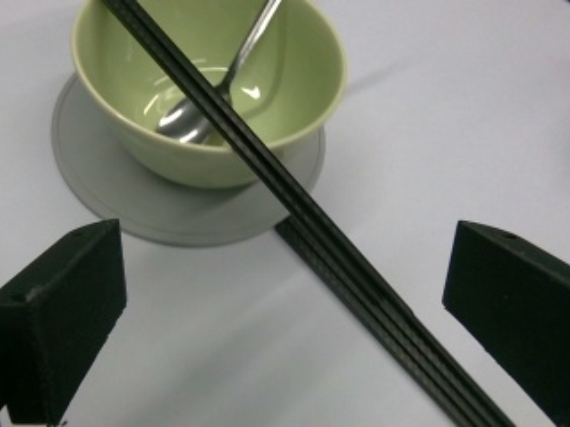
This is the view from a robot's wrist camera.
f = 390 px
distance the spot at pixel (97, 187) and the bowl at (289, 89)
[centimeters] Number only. 11.8
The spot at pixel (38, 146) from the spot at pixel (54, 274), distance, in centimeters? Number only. 17.4
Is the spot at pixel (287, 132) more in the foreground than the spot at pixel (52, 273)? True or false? false
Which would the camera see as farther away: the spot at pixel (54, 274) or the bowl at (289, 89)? bowl at (289, 89)
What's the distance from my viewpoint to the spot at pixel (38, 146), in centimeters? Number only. 20.0
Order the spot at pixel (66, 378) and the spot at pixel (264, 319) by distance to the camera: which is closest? spot at pixel (66, 378)
